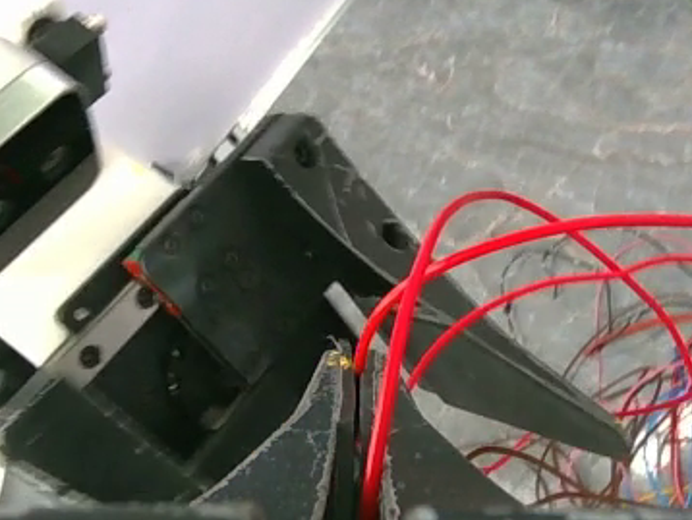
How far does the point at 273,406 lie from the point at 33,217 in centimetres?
7.6

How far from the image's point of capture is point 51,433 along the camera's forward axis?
0.164 m

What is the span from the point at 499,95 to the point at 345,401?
479 mm

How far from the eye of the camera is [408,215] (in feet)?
1.859

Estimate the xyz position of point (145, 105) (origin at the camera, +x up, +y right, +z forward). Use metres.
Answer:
(0.148, -0.190, 0.727)

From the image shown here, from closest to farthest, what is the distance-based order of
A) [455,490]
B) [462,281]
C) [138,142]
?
[455,490] → [462,281] → [138,142]

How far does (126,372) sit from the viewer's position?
17.7 cm

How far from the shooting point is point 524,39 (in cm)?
56.2

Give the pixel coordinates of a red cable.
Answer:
(631, 221)

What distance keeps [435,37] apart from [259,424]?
1.589 feet

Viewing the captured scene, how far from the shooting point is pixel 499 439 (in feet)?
1.527

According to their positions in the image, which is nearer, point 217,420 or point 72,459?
point 72,459

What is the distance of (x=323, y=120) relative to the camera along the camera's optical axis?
0.656 m

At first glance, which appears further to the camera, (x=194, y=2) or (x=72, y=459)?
(x=194, y=2)

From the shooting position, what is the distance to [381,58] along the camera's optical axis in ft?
2.103

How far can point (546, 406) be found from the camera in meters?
0.196

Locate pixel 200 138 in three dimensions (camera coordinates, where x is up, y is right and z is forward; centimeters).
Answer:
(12.4, -14.8, 77.8)

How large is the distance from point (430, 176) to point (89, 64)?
413 mm
